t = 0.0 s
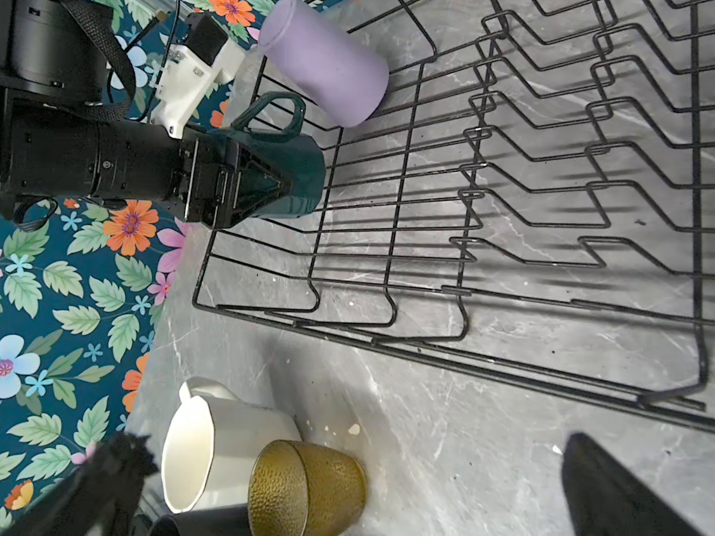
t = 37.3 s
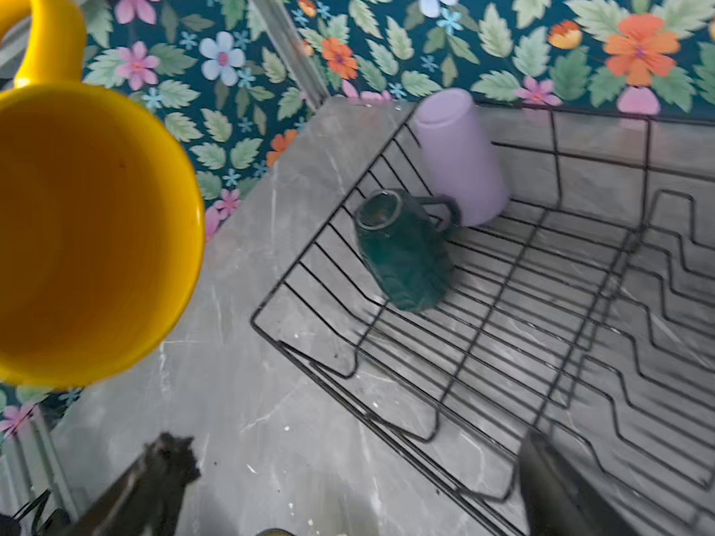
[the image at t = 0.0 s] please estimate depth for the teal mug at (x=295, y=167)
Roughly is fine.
~398 millimetres

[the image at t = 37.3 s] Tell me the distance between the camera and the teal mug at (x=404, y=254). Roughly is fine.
~404 millimetres

